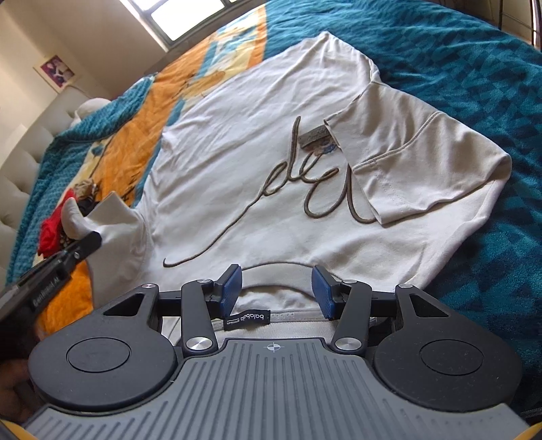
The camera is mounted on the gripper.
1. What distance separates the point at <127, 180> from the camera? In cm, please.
about 54.4 cm
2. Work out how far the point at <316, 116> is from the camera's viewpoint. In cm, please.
about 28.8 cm
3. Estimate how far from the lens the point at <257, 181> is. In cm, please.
about 27.9 cm
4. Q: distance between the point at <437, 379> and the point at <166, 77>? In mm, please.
about 1498 mm
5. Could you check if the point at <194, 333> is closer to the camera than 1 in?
nope
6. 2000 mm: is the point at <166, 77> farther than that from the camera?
nope
